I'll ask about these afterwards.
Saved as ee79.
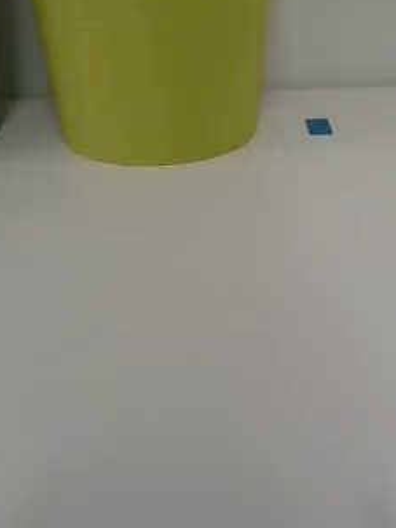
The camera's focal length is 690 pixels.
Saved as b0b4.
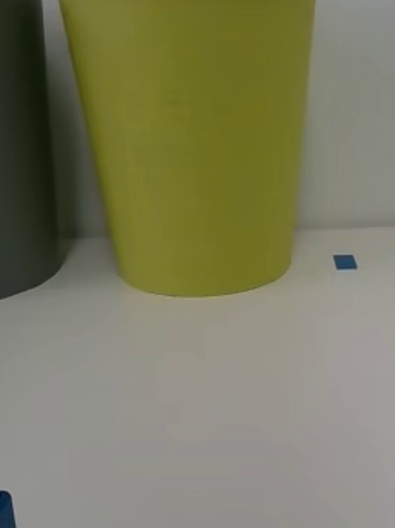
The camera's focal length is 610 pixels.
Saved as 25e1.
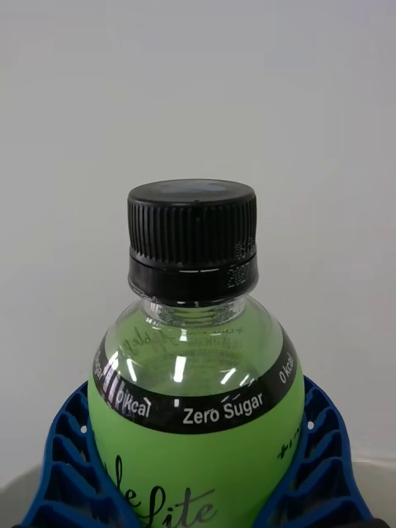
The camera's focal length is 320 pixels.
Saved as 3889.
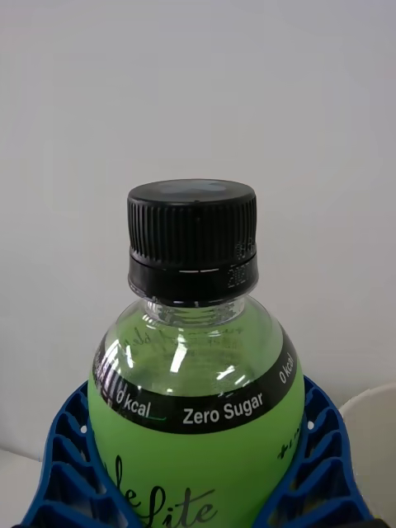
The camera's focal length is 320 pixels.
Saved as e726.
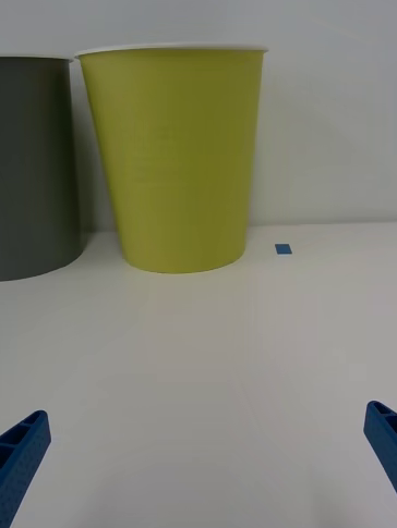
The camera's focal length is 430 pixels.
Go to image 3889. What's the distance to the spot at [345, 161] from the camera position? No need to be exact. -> 30 cm
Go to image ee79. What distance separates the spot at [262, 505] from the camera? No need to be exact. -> 24 cm
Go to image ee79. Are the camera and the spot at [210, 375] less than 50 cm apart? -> yes
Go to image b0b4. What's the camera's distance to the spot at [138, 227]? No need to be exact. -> 50 cm
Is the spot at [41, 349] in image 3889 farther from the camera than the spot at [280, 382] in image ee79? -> yes
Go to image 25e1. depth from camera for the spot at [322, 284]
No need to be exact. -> 26 cm
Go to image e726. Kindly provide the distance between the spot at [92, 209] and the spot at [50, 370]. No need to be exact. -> 36 cm
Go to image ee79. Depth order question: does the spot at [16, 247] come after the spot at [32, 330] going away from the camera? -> yes
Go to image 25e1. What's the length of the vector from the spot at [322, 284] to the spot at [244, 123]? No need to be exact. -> 15 cm
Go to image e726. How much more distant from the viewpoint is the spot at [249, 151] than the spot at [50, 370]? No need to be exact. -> 16 cm
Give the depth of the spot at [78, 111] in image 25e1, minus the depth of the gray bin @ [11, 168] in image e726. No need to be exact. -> -18 cm
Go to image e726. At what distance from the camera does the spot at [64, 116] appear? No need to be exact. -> 49 cm
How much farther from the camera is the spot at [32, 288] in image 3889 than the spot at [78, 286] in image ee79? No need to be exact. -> 15 cm
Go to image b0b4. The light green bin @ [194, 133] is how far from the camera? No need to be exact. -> 45 cm
